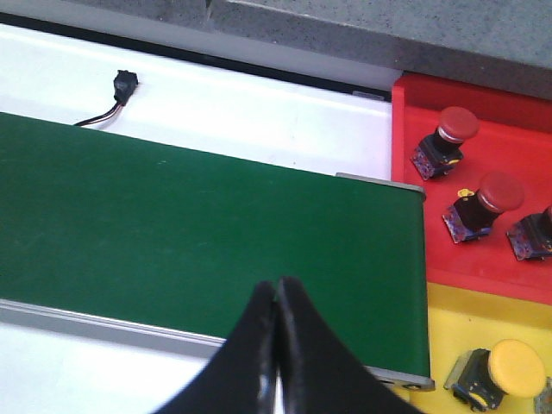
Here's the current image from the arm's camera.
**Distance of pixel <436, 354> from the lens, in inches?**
Approx. 14.1 in.

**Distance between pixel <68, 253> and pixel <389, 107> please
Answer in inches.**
Approx. 14.8 in.

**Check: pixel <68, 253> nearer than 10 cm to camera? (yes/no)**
No.

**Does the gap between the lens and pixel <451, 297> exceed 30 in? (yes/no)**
No.

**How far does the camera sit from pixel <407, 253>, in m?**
Approx. 0.329 m.

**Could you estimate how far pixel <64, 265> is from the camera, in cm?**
Approx. 29.4 cm.

